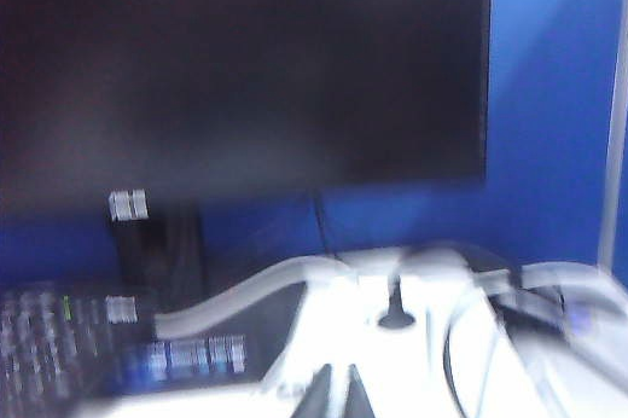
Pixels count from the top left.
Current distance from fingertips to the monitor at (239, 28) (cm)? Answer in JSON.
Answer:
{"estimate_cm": 37.1}
